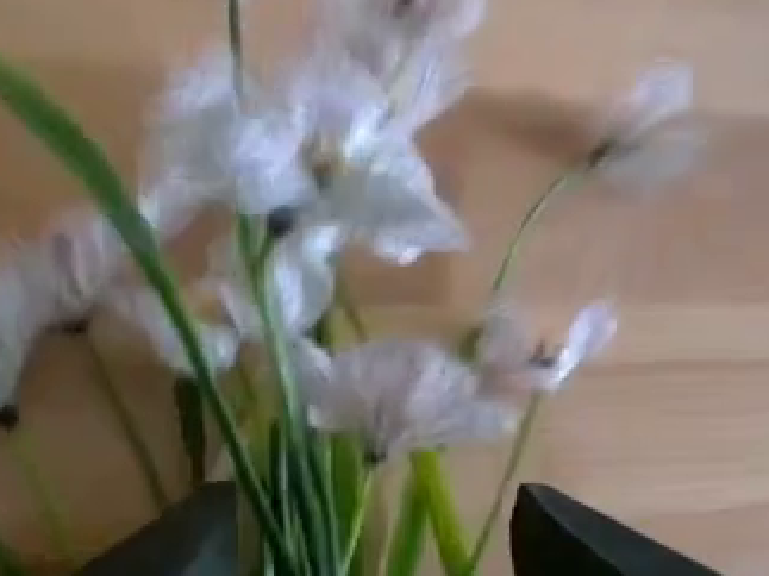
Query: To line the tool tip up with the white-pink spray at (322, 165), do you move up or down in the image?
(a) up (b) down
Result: a
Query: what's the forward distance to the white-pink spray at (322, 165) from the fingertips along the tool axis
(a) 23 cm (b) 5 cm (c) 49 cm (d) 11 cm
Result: b
